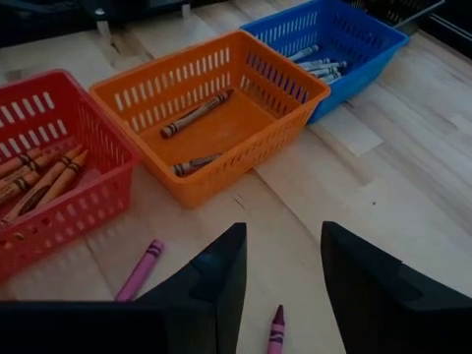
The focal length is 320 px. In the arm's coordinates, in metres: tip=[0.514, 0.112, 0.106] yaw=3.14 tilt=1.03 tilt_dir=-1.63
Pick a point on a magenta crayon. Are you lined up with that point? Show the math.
Magenta crayon: pixel (276, 329)
Going straight down, the gripper lands at: (255, 320)
Error right in the picture ≈ 0.013 m
Error up in the picture ≈ -0.006 m
Picture right, in the arm's axes = (cos(yaw), sin(yaw)) = (cos(3.14), sin(3.14)) = (-1.000, 0.002)
Picture up, in the arm's axes = (-sin(yaw), cos(yaw)) = (-0.002, -1.000)
Move = error right * picture right + error up * picture up = 0.013 * (-1.000, 0.002) + (-0.006) * (-0.002, -1.000) = (-0.013, 0.006) m
Goal = tip + move = (0.514, 0.112) + (-0.013, 0.006) = (0.501, 0.118) m
Length of the move = sqrt((-0.013)^2 + 0.006^2) = 0.014 m
Lined up (within 0.02 m)? 0.014 < 0.02, so yes
